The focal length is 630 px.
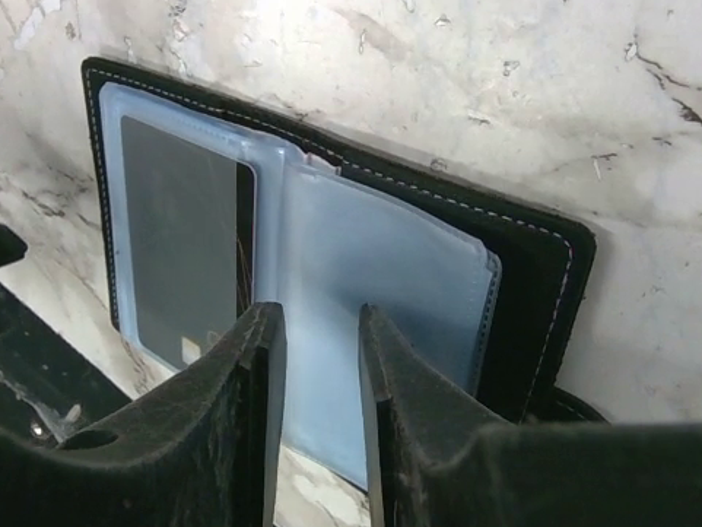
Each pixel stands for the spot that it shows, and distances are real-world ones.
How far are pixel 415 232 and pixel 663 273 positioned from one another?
0.050 m

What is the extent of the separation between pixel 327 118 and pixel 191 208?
0.052 metres

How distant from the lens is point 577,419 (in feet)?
0.465

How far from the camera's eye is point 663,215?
11.6 cm

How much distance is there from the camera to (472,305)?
0.137 m

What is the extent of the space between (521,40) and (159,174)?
111 millimetres

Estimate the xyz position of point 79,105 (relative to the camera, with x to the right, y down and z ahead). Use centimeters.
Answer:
(-9.3, -5.4, 21.2)

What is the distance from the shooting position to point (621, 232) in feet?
0.398

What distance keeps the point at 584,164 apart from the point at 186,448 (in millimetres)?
90

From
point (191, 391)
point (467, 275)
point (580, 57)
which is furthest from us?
point (467, 275)

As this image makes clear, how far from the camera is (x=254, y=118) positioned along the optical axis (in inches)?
6.34

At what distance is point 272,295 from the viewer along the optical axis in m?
0.176

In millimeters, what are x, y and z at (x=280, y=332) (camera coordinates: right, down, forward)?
(-15, 14, 136)

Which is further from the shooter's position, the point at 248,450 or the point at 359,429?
the point at 359,429

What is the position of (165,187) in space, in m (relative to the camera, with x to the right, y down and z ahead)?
(-0.054, -0.022, 0.184)

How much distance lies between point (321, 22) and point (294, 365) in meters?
0.094

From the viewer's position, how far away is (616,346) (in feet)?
0.430

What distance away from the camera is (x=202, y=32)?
0.544 ft

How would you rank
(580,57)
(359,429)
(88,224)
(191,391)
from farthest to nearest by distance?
(88,224)
(359,429)
(580,57)
(191,391)

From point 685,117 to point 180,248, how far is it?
0.455ft

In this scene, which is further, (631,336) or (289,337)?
(289,337)

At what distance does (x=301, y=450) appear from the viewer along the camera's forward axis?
0.657 ft

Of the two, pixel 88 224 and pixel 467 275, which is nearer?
pixel 467 275
